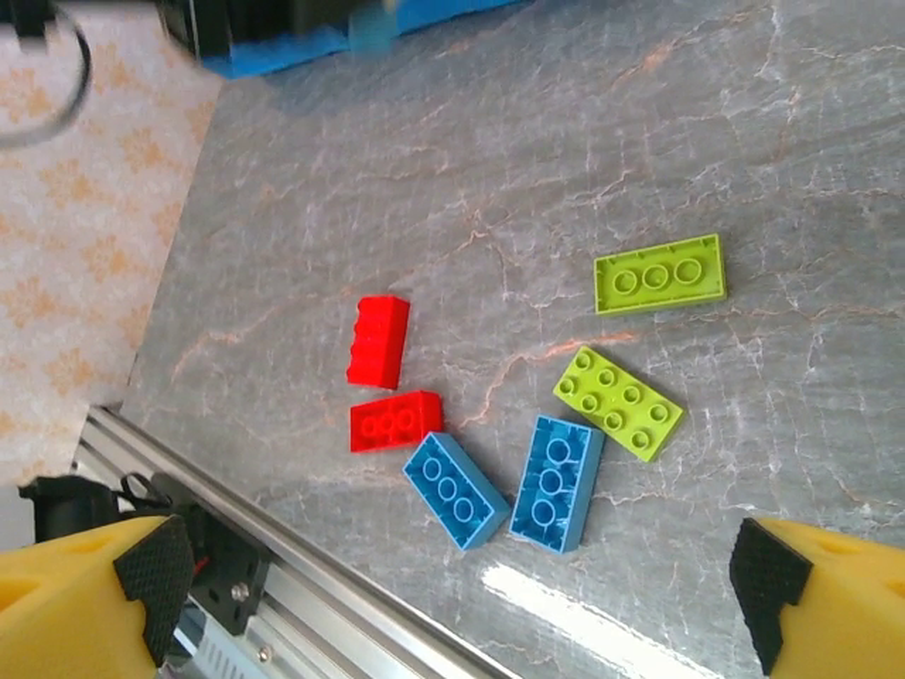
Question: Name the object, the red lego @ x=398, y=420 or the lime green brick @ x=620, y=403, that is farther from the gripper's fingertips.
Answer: red lego

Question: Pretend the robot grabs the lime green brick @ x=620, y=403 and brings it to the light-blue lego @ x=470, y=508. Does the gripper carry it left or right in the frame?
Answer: left

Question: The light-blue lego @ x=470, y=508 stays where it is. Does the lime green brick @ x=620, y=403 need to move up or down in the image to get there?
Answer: down

